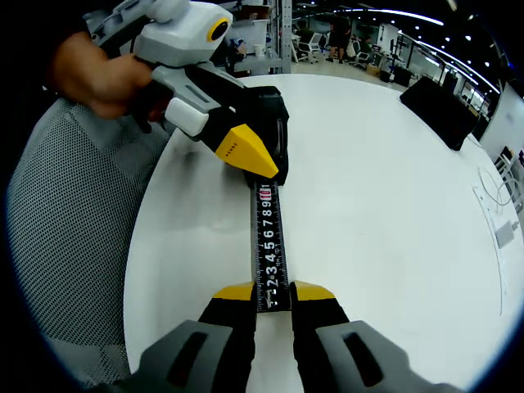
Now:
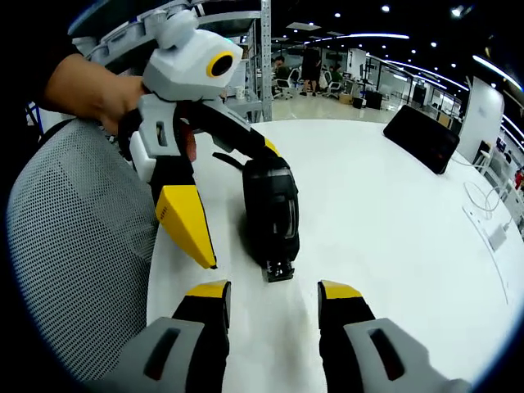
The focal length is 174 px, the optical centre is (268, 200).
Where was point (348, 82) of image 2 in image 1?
[377, 54]
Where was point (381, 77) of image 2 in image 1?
[413, 56]
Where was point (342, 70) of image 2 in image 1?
[372, 42]
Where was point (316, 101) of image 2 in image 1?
[342, 68]
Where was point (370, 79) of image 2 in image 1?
[400, 55]
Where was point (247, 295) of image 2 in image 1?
[227, 219]
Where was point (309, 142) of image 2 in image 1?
[320, 93]
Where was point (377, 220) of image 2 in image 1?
[378, 170]
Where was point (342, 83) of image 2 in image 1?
[371, 55]
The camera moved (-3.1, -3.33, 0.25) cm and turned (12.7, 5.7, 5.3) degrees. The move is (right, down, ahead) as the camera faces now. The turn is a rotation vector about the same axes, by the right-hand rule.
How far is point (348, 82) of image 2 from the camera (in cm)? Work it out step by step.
Same point in image 1: (377, 54)
Lens distortion: too large to triangulate
Depth by eye ≈ 365.3 cm
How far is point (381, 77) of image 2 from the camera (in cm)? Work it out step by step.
Same point in image 1: (413, 56)
Lens distortion: too large to triangulate
Depth by eye ≈ 340.6 cm
